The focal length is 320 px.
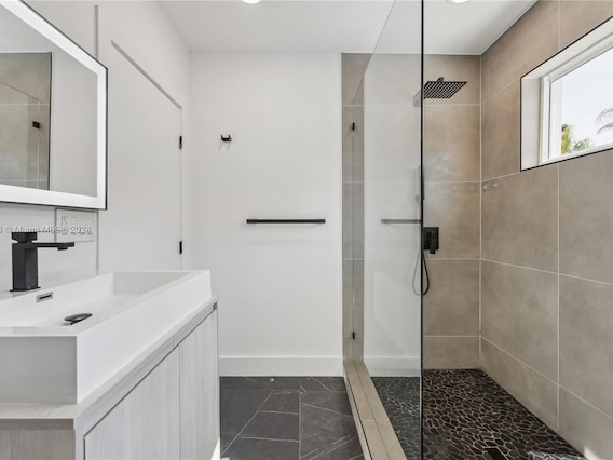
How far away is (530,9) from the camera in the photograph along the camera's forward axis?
1.95m

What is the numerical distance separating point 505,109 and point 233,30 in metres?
1.92

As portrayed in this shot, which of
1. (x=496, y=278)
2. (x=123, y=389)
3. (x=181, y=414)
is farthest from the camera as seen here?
(x=496, y=278)

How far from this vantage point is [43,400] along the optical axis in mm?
511

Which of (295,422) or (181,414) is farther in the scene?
(295,422)

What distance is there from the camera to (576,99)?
181 centimetres

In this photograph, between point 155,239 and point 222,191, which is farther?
point 222,191

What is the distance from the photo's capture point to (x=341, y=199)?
2462 mm

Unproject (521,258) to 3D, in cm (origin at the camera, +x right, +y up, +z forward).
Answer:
(136, -18, 206)

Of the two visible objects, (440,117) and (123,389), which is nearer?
(123,389)

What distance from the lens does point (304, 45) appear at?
2.33 m

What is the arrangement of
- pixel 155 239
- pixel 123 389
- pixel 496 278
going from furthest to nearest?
pixel 496 278 → pixel 155 239 → pixel 123 389

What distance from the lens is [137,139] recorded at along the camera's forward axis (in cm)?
162

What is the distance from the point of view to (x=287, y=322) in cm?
246

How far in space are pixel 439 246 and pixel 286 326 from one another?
1.33 m

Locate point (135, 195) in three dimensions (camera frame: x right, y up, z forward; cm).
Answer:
(-88, 17, 160)

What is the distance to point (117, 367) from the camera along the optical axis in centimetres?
64

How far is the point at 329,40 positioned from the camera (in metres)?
2.27

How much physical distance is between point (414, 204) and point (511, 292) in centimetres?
148

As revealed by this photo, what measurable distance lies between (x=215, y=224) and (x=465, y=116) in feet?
6.80

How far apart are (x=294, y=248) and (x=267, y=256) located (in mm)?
217

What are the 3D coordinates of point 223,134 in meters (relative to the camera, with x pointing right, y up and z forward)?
(-0.64, 0.73, 2.42)

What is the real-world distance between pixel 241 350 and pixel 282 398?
519mm
